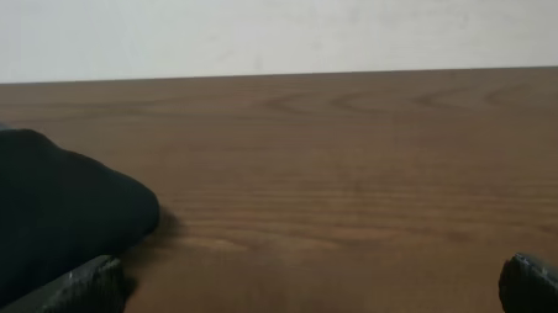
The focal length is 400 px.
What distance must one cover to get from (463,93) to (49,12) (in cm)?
58.9

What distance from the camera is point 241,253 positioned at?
12.78 inches

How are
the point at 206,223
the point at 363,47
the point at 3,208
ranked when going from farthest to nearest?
1. the point at 363,47
2. the point at 206,223
3. the point at 3,208

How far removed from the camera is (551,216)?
1.075 ft

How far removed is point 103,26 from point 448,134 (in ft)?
1.629

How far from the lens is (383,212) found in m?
0.349

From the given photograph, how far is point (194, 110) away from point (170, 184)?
155mm

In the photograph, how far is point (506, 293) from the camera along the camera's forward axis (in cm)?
9.1

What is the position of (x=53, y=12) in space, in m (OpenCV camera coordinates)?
(-0.317, -0.204, 0.582)

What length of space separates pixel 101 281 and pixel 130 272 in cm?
24.6

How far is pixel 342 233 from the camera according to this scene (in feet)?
1.092

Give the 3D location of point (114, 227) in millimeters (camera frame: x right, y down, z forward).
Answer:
(-103, 44, 265)

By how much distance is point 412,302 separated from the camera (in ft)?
0.899

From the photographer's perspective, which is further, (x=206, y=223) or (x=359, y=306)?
(x=206, y=223)

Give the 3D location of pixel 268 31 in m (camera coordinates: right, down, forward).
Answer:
(-0.014, -0.182, 0.575)

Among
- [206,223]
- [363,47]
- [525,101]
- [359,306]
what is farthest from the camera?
[363,47]

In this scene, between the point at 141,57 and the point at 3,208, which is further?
the point at 141,57

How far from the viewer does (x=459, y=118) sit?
1.541 ft

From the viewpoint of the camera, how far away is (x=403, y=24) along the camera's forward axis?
21.91 inches

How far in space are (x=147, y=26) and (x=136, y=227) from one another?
39.6 centimetres

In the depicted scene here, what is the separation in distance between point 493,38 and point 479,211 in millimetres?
344

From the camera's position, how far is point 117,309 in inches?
3.91

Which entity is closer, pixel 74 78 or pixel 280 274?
pixel 280 274
